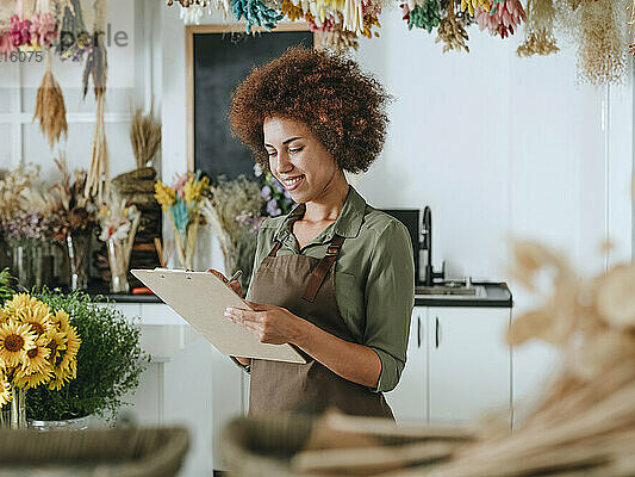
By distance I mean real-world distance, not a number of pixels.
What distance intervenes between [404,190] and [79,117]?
1937 millimetres

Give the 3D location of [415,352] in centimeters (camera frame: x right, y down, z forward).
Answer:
(47, 55, 401)

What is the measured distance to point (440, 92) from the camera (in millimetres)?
4637

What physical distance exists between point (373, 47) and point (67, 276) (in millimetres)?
2178

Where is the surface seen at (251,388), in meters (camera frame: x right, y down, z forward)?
(-0.15, 0.35, 1.95)

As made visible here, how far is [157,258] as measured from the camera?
4729mm

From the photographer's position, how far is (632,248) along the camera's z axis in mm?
3399

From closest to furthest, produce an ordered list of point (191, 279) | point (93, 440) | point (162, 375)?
1. point (93, 440)
2. point (191, 279)
3. point (162, 375)

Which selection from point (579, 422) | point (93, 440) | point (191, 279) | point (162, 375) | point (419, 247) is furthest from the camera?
point (419, 247)

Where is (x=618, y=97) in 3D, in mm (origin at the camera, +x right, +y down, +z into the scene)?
(1269, -594, 3502)

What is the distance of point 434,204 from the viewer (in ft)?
15.2

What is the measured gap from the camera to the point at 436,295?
164 inches

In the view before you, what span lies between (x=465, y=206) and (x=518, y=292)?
779 mm

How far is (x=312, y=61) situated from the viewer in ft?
6.43

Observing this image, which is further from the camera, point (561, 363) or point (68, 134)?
point (68, 134)

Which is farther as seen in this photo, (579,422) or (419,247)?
(419,247)

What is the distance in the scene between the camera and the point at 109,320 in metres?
2.07

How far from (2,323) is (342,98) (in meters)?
0.89

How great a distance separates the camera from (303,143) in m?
1.86

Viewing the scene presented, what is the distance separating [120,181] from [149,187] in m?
0.16

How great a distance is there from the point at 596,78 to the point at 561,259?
305 centimetres

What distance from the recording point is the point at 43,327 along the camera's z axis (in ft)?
5.80

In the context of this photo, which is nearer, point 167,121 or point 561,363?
point 561,363
